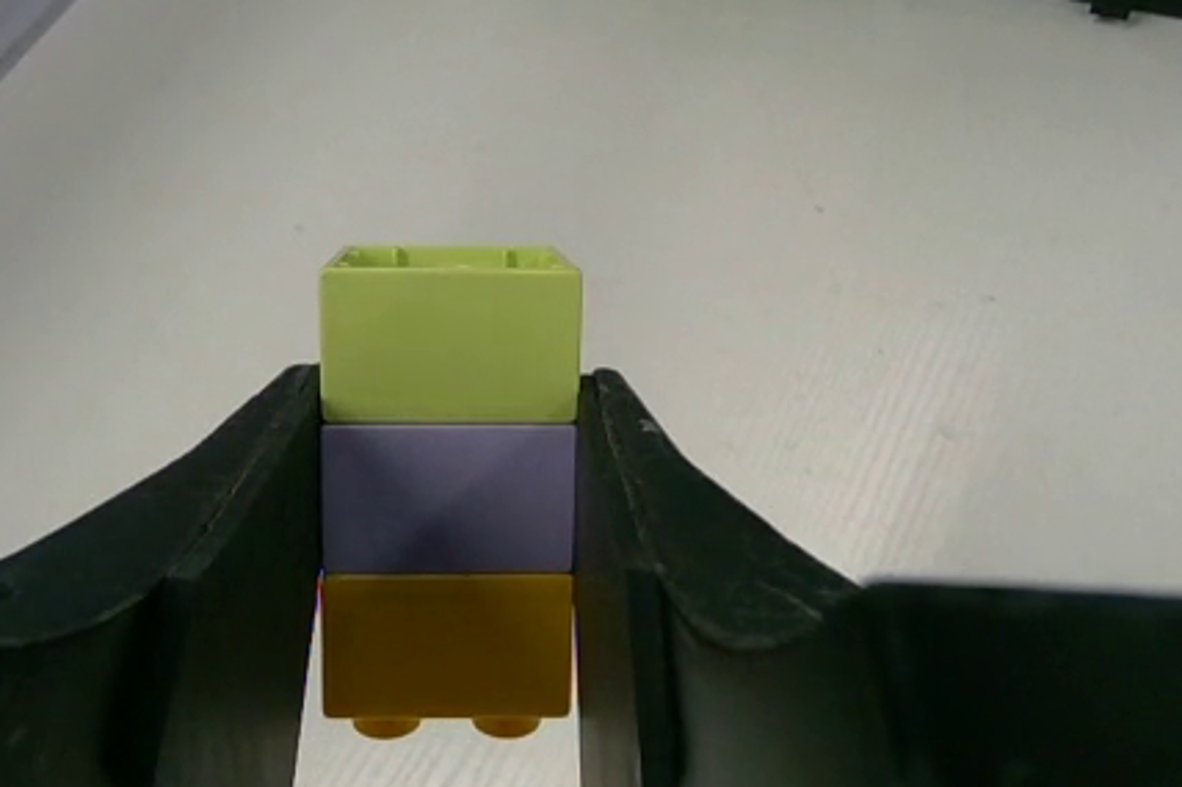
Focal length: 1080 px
Query: Does the lime brick at pixel x=432, y=332 measure over 0.015 m across?
Result: Yes
Query: Which 3D move takes the lavender brick at pixel x=470, y=498 to the lime brick at pixel x=432, y=332, stated as camera left/right, up/down and forward/back distances?
Result: Left by 0.004 m / up by 0.020 m / back by 0.002 m
